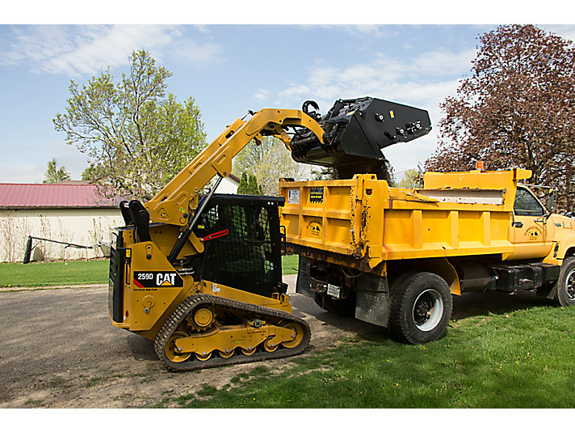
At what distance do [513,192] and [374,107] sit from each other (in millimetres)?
3058

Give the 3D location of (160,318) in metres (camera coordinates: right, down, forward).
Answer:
(-1.57, 1.26, 5.38)

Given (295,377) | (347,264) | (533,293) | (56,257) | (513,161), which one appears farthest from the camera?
(56,257)

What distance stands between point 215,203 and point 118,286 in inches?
62.5

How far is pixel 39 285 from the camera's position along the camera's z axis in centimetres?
1155

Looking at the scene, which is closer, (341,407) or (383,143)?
(341,407)

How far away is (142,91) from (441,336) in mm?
18772

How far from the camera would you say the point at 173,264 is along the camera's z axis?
18.1ft

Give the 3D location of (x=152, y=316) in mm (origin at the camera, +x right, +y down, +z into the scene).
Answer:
(-1651, 1227, 5309)

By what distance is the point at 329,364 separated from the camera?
5.48 meters

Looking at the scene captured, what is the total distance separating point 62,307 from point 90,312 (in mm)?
937

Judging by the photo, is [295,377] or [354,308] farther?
[354,308]

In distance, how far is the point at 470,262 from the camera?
24.1 ft

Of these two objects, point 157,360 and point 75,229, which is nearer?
point 157,360

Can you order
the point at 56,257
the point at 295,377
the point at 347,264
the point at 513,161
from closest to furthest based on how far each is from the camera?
the point at 295,377, the point at 347,264, the point at 513,161, the point at 56,257

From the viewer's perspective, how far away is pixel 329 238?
6418 millimetres

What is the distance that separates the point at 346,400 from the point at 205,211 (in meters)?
2.89

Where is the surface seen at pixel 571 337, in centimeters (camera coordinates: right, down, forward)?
(410, 176, 629)

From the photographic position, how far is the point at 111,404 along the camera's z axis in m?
4.43

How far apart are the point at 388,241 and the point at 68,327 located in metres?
5.60

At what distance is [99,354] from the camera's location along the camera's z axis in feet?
19.9

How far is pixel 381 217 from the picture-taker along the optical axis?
5.77 m

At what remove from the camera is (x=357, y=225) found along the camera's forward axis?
573 centimetres
